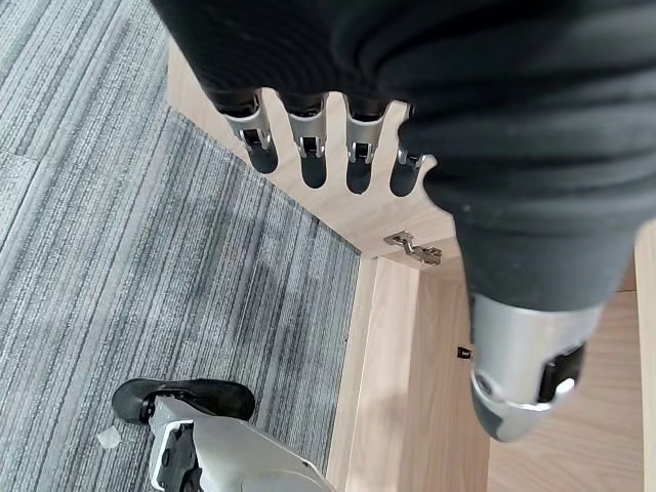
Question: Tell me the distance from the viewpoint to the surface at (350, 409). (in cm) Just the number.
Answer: 54.9

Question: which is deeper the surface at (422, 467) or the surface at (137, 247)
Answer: surface at (422, 467)

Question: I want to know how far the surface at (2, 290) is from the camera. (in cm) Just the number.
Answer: 39.3

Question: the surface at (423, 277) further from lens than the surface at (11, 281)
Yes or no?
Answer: yes

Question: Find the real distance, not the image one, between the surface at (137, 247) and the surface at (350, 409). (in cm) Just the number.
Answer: 42.5

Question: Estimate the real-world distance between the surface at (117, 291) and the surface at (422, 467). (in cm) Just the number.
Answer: 57.5

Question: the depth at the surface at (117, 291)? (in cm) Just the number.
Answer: 45.1

